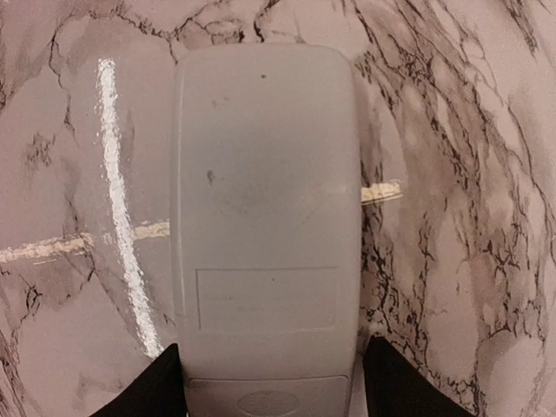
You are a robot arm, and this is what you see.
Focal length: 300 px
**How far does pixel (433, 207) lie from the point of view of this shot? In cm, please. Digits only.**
9.7

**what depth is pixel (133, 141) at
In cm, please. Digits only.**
9.4

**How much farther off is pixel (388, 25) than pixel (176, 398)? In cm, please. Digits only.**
2.1

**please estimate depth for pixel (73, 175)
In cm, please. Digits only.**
9.4

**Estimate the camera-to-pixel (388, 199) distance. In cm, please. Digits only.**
9.7

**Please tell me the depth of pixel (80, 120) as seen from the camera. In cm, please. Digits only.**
9.4

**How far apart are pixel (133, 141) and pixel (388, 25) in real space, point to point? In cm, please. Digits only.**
10.6

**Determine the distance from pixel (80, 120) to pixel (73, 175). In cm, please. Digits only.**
2.1

